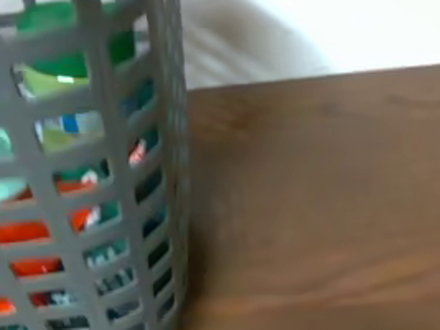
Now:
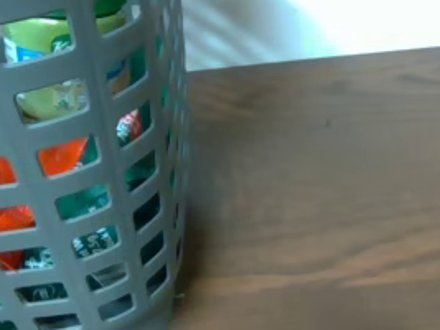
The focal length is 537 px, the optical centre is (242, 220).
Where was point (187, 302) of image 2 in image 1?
[190, 322]
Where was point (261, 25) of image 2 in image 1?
[255, 46]
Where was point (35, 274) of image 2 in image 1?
[62, 309]
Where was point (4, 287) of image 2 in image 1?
[34, 320]
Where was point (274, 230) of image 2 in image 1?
[269, 252]
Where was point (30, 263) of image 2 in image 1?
[57, 299]
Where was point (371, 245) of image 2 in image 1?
[357, 266]
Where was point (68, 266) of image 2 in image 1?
[90, 302]
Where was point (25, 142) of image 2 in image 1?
[59, 208]
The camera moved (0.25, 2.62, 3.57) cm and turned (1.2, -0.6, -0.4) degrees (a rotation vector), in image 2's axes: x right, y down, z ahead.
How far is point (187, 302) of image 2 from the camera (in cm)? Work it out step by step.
Match in image 1: (190, 322)
Lens distortion: small
With the camera's turn undone = (190, 322) rotated by (-1.2, 0.6, 0.4) degrees = (195, 333)
Shift in y = 333 - 302 = 31 px
Pixels from centre = 333 - 220 = 113 px
Depth = (focal length * move down - pixels from centre * move ahead) / shift = (537 * 2.62 - 113 * 3.57) / 31 = (1406.94 - 403.41) / 31 = 1003.53 / 31 = 32.4 cm
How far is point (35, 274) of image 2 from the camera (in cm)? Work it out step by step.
Match in image 1: (62, 309)
Lens distortion: small
With the camera's turn undone = (62, 309) rotated by (-1.2, 0.6, 0.4) degrees = (67, 319)
Shift in y = 319 - 274 = 45 px
Pixels from centre = 319 - 220 = 99 px
Depth = (focal length * move down - pixels from centre * move ahead) / shift = (537 * 2.62 - 99 * 3.57) / 45 = (1406.94 - 353.43) / 45 = 1053.51 / 45 = 23.4 cm
